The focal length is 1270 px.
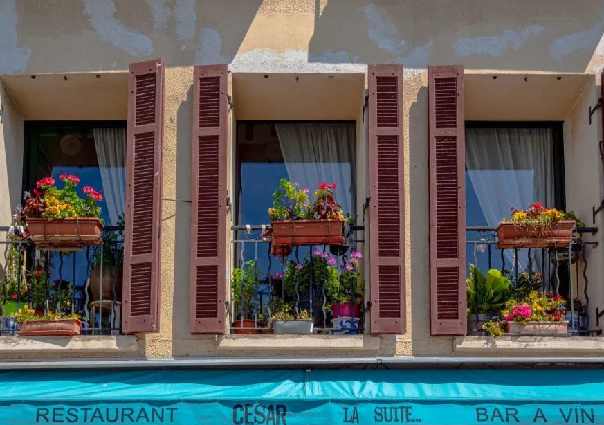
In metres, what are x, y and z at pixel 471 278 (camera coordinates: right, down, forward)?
(1.65, 0.64, 12.38)

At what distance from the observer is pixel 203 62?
1266 centimetres

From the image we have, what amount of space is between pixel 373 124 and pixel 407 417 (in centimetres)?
289

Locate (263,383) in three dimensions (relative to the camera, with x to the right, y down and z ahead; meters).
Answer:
(-0.34, 1.54, 11.45)

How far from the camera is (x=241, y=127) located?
44.5 ft

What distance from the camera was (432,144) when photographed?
1216 centimetres

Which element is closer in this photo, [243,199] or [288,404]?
[288,404]

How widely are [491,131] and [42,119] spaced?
4.79 meters

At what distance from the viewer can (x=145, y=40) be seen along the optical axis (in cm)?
1276

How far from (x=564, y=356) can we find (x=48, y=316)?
4.83m

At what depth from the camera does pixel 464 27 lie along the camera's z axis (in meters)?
12.7

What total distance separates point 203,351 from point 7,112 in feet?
10.8

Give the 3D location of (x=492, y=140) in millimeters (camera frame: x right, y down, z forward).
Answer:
(2036, -764, 13588)

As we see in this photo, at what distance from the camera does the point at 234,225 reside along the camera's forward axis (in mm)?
12488

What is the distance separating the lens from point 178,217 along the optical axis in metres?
12.2

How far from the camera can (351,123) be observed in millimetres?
13571

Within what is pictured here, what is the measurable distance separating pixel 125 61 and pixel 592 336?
530 centimetres

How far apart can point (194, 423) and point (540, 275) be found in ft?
12.9

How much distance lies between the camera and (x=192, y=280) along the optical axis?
1187 centimetres

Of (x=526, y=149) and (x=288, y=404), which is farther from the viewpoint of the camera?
(x=526, y=149)

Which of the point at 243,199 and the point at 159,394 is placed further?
the point at 243,199
